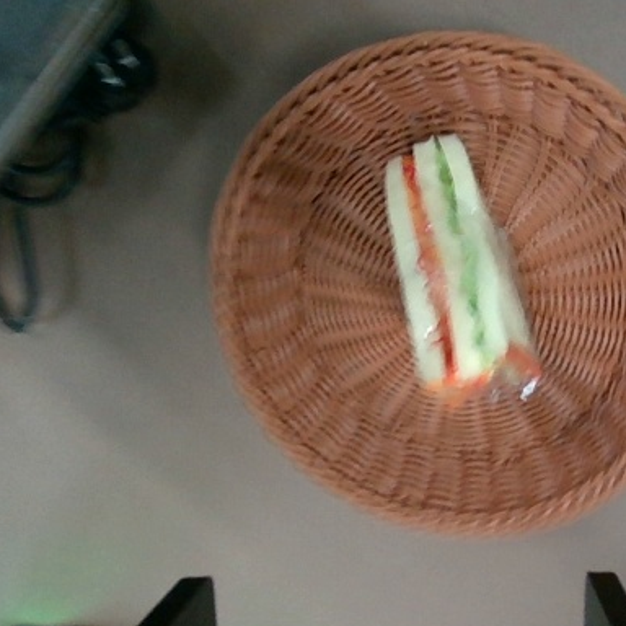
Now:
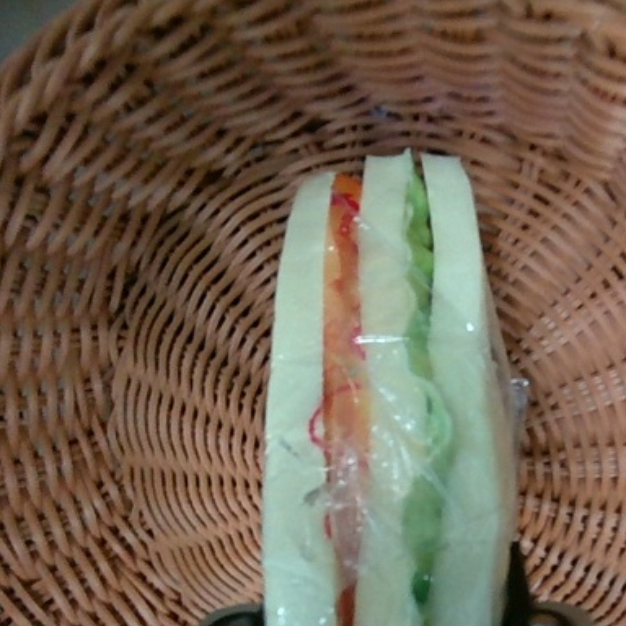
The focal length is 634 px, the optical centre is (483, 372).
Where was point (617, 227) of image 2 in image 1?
[542, 145]
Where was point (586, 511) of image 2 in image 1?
[563, 293]
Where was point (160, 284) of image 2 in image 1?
[320, 237]
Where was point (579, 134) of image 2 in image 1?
[511, 105]
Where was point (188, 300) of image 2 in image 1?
[336, 241]
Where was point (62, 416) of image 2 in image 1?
[289, 318]
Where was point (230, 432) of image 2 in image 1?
[374, 305]
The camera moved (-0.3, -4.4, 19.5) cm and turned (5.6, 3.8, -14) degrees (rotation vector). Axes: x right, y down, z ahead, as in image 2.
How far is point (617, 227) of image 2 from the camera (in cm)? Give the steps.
Same point in image 1: (542, 145)
Lens distortion: small
Corrected for the turn = (542, 145) rotated by (-5.6, -3.8, 14) degrees = (543, 228)
Parallax in x = 543 - 617 = -74 px
Pixels from centre = 543 - 483 = 60 px
Depth = (focal length * move right - pixels from centre * move ahead) / parallax = (634 * (-0.3) - 60 * 19.5) / (-74) = (-190.2 - 1170) / (-74) = -1360.2 / (-74) = 18.4 cm
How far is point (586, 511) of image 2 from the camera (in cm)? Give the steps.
Same point in image 1: (563, 293)
Lens distortion: small
Corrected for the turn = (563, 293) rotated by (-5.6, -3.8, 14) degrees = (530, 371)
Parallax in y = 371 - 511 = -140 px
Pixels from centre = 371 - 372 = -1 px
Depth = (focal length * move down - pixels from centre * move ahead) / parallax = (634 * (-4.4) - (-1) * 19.5) / (-140) = (-2789.6 - (-19.5)) / (-140) = -2770.1 / (-140) = 19.8 cm
